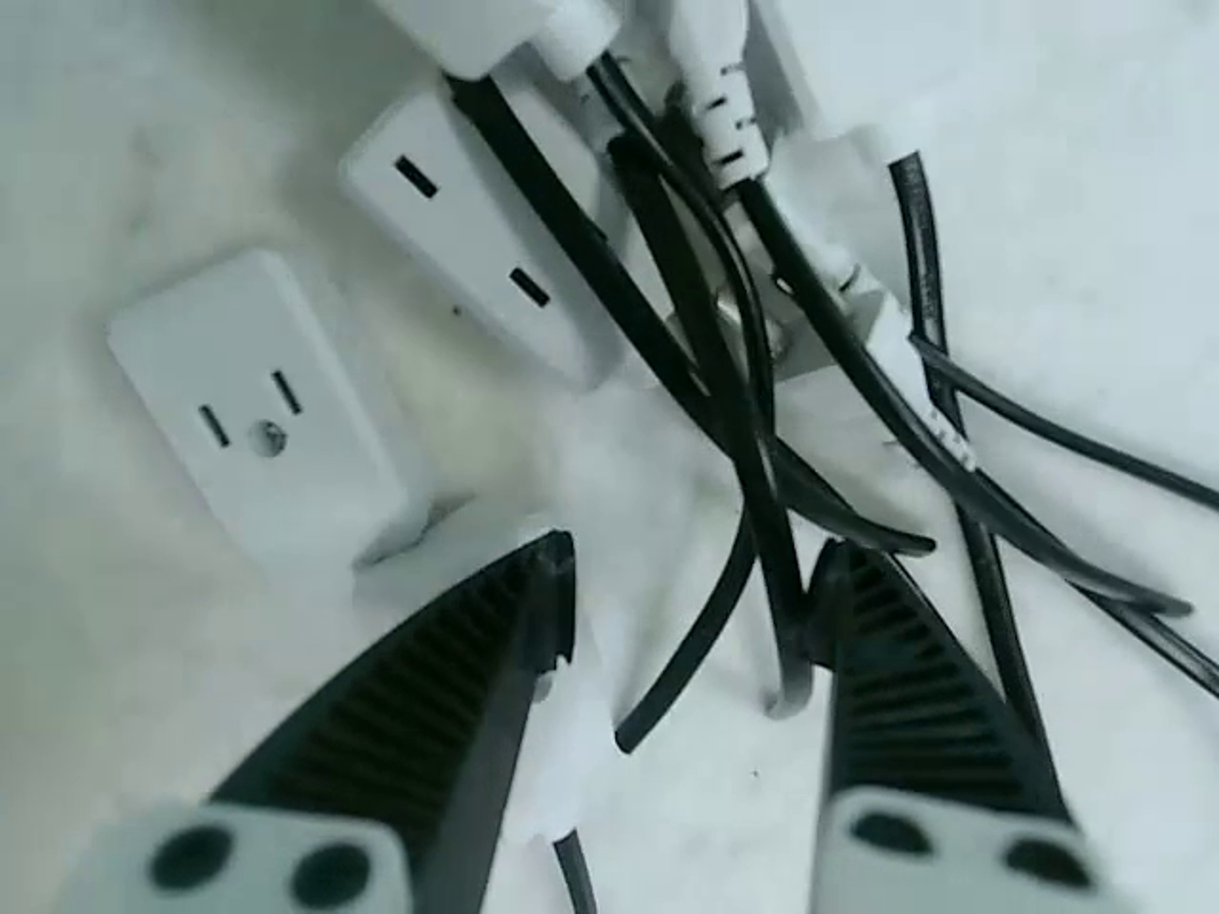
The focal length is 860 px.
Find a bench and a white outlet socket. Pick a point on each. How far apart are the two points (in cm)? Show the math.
Bench: pixel (1067, 172), depth ≈ 14.5 cm
White outlet socket: pixel (258, 408), depth ≈ 12.7 cm
Offset across the image ≈ 13.5 cm
Depth offset = 14.5 - 12.7 = 1.8 cm
Distance = sqrt(offset across the image^2 + depth offset^2) = sqrt(13.5^2 + 1.8^2) = 13.6 cm
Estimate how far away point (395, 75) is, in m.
0.132
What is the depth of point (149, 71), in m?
0.129
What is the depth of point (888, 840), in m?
0.075
